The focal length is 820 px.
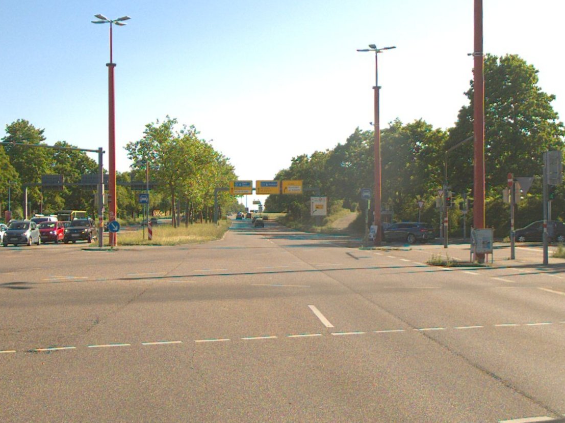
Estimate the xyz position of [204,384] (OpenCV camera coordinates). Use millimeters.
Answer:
(-754, 1597, 7925)

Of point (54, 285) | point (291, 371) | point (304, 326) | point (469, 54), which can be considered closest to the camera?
point (291, 371)

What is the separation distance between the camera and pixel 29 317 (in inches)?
512

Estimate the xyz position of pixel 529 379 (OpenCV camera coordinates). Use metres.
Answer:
(2.48, 1.62, 8.42)

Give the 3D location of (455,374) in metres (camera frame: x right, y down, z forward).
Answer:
(1.80, 1.62, 8.67)

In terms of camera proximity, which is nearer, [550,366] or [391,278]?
[550,366]

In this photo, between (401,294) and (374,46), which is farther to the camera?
(374,46)

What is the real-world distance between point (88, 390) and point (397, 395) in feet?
9.34

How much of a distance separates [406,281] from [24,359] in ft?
44.4

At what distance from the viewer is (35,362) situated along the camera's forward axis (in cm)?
911

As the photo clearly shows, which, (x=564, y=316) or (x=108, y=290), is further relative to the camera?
(x=108, y=290)

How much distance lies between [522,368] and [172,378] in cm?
385

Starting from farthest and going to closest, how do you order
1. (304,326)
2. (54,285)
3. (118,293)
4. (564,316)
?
(54,285), (118,293), (564,316), (304,326)

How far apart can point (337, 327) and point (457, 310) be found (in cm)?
333

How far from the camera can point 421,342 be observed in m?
11.0

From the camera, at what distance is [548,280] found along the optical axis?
2244 centimetres

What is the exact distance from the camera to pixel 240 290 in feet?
60.7

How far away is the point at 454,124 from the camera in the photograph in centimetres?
7206

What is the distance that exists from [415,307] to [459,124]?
190 ft

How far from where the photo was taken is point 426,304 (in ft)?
51.6

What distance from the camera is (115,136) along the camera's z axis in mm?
47564

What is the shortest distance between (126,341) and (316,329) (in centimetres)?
291

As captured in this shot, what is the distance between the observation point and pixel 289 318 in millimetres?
13297
